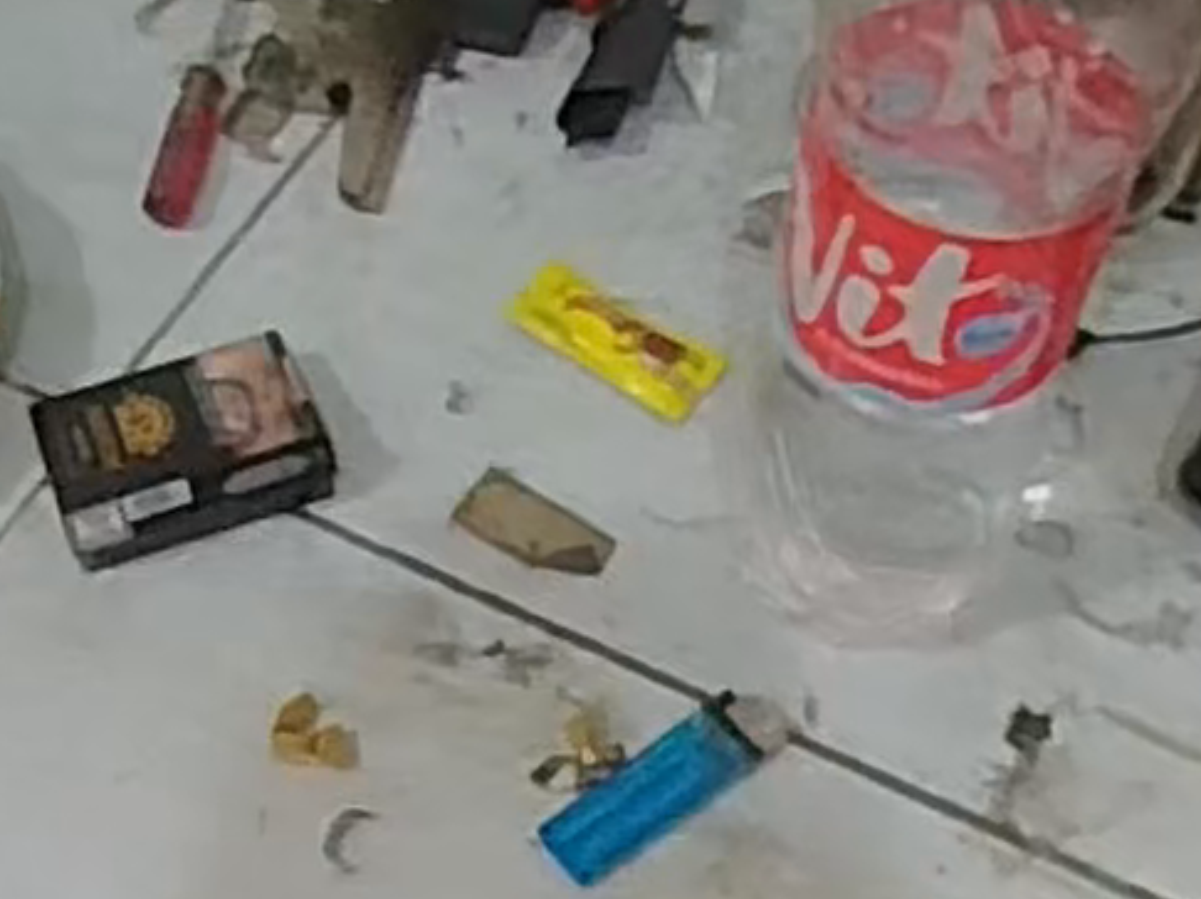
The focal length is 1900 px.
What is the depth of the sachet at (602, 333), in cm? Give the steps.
Opposite edges: (519, 290), (707, 397)
Real span ≈ 7.7 cm
Span in the image = √((707 - 519)² + (397 - 290)²) = 216 px
Distance from the camera = focal length · real span / span in the image = 1900 · 7.7 / 216 = 67.7 cm
